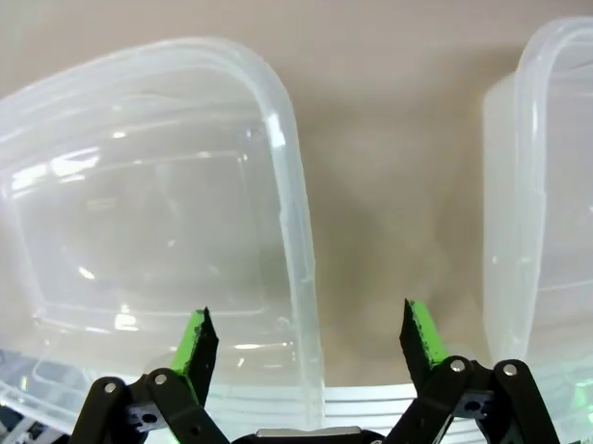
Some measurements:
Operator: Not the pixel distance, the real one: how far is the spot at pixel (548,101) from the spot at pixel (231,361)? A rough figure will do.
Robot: 28 cm.
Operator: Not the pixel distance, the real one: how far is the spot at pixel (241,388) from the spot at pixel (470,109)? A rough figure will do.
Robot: 26 cm.
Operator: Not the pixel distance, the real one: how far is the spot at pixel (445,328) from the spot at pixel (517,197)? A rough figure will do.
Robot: 10 cm.
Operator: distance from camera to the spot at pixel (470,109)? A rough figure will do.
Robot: 18 cm.
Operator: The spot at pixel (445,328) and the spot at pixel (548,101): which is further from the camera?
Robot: The spot at pixel (445,328).
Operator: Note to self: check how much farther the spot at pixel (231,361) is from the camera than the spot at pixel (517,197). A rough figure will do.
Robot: 7 cm.
